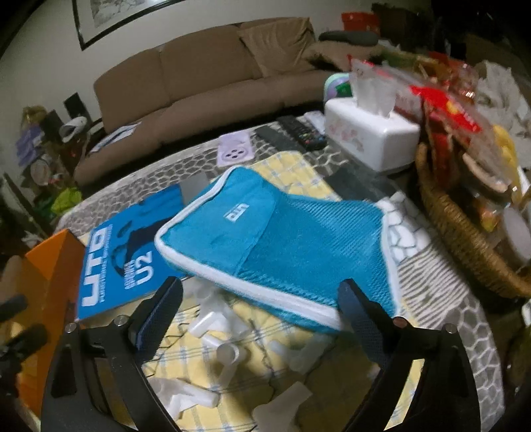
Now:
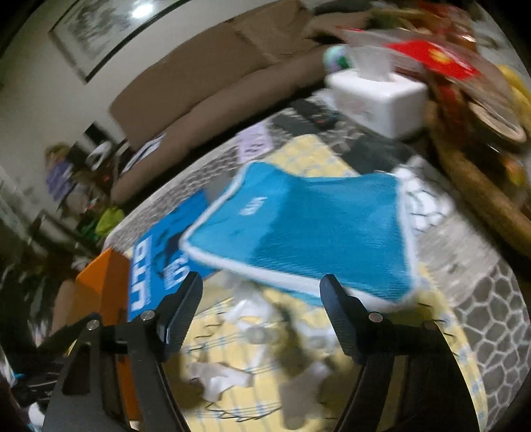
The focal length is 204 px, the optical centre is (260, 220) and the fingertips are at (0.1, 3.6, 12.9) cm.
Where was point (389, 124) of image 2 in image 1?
[378, 157]
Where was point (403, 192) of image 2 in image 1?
[386, 223]
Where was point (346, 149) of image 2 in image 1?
[329, 173]
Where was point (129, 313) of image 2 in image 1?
[80, 307]
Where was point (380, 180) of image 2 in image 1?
[366, 209]
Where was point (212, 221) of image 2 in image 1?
[189, 221]
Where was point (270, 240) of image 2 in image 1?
[255, 251]
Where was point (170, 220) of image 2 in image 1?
[136, 212]
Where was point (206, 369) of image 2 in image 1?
[168, 384]
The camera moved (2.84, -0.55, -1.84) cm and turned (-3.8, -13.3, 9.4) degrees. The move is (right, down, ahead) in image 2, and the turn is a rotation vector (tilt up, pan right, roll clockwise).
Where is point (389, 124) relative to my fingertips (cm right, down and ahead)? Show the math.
Match in image 1: (378, 157)
Lens distortion: too large to triangulate
Depth by eye ≈ 22.4 cm
Right of the camera ≈ 18.3 cm
Down from the camera ≈ -13.6 cm
Offset = (right, down, depth) − fingertips = (18.3, -13.6, 22.4) − (0.1, 3.6, 12.9) = (18.2, -17.2, 9.5) cm
Between the fingers? no
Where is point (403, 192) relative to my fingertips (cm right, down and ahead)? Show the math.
Match in image 1: (386, 223)
Lens distortion: too large to triangulate
Depth by eye ≈ 18.6 cm
Right of the camera ≈ 16.0 cm
Down from the camera ≈ -3.1 cm
Offset = (right, down, depth) − fingertips = (16.0, -3.1, 18.6) − (0.1, 3.6, 12.9) = (15.9, -6.7, 5.7) cm
Between the fingers? no
